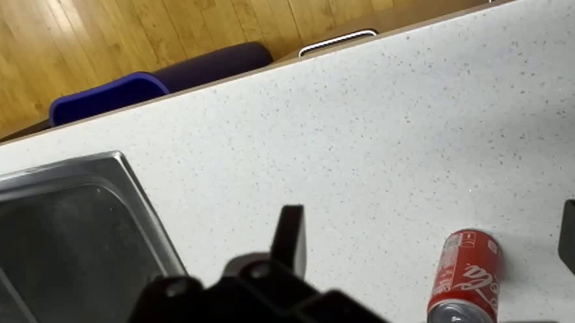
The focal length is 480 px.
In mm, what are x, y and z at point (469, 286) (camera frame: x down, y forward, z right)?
(103, 376, 149)

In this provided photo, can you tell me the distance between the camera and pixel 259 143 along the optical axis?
0.508 meters

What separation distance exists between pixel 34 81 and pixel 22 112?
0.667ft

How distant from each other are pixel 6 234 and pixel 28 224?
53mm

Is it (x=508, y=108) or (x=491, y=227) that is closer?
(x=508, y=108)

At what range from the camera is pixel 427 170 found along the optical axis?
43.6 cm

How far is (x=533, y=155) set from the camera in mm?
387

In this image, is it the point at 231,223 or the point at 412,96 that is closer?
the point at 412,96

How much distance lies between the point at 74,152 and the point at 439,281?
475mm

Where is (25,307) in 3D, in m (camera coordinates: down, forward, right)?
(0.246, 0.859, -0.436)

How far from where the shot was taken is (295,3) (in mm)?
1563

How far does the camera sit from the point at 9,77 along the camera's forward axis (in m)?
2.264

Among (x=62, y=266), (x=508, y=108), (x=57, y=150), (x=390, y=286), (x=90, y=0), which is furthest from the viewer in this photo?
(x=90, y=0)

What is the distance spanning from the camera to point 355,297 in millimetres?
537

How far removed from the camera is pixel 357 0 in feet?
4.839

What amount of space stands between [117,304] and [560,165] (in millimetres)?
674

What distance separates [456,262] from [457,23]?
8.02 inches

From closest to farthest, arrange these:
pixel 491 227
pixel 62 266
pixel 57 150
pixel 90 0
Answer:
1. pixel 491 227
2. pixel 57 150
3. pixel 62 266
4. pixel 90 0

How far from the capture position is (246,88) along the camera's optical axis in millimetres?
487

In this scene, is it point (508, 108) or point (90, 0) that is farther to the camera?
point (90, 0)

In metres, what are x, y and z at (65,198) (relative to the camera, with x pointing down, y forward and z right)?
(0.052, 0.710, -0.307)

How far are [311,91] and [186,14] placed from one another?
142.2cm

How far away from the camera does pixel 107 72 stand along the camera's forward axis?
201.0 centimetres
